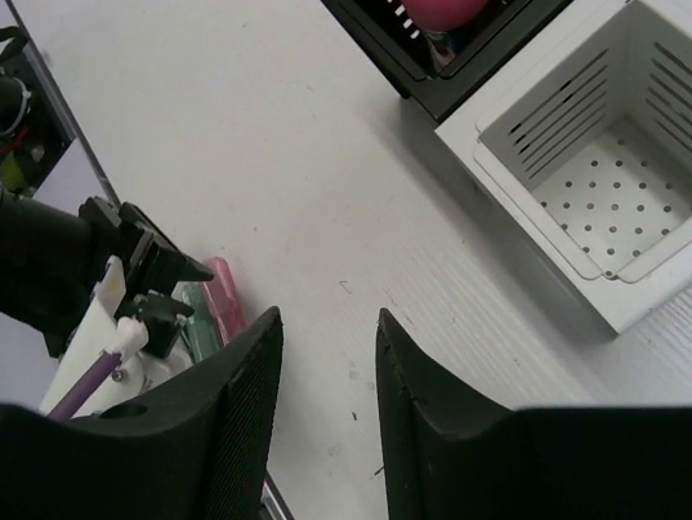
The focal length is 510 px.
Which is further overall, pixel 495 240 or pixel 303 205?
pixel 303 205

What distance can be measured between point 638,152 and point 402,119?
0.515 ft

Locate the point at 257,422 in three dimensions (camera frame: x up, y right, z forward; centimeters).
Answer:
(-3.5, -1.9, 10.7)

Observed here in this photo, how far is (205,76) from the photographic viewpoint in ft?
1.516

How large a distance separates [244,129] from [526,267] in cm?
25.9

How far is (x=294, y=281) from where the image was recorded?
0.386 meters

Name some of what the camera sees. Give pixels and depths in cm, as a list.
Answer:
- white bin (543, 114): 22.0 cm

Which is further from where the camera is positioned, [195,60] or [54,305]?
[195,60]

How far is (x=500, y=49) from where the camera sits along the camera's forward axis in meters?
0.205

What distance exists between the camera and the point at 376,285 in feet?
1.163

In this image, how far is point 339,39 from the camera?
15.73 inches

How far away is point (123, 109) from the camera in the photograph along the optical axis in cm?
51.0

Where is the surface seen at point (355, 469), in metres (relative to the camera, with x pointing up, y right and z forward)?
(-0.142, 0.006, 0.342)

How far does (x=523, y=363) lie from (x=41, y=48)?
0.634 meters

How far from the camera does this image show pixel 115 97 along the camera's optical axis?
51.8 cm

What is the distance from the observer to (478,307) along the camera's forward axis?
1.052ft

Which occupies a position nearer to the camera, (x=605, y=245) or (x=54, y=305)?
(x=54, y=305)

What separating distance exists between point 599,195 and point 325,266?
7.44 inches
